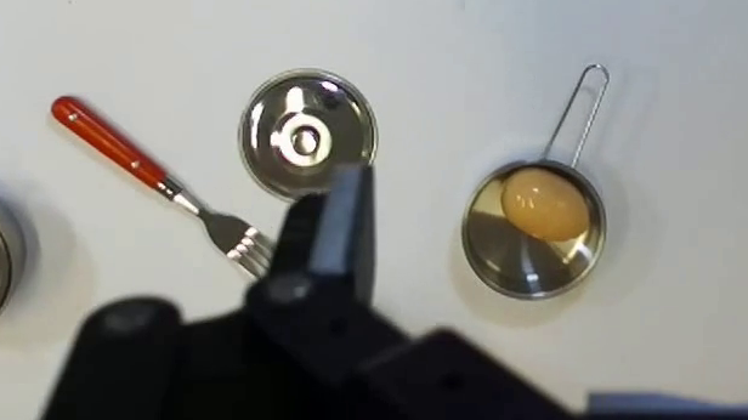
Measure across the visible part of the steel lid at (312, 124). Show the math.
True span ≈ 9.1 cm
Edge pixels: (246, 167), (360, 95)
Span in the image = √((360 − 246)² + (167 − 95)²) = 135 px
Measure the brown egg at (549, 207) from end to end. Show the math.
True span ≈ 6.2 cm
Edge pixels: (503, 184), (588, 227)
Span in the image = √((588 − 503)² + (227 − 184)²) = 95 px
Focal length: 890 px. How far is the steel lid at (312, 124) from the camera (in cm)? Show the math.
Depth = focal length × true span ÷ span in the image = 890 × 9.1 ÷ 135 = 60.0 cm
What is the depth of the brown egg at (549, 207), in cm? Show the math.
Depth = focal length × true span ÷ span in the image = 890 × 6.2 ÷ 95 = 58.1 cm
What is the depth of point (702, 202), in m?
0.63
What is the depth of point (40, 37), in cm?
58.4
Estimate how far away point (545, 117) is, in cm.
61.1
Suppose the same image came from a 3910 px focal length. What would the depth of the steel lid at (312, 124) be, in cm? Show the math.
Depth = focal length × true span ÷ span in the image = 3910 × 9.1 ÷ 135 = 263.6 cm
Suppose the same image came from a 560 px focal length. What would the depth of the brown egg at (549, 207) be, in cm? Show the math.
Depth = focal length × true span ÷ span in the image = 560 × 6.2 ÷ 95 = 36.5 cm
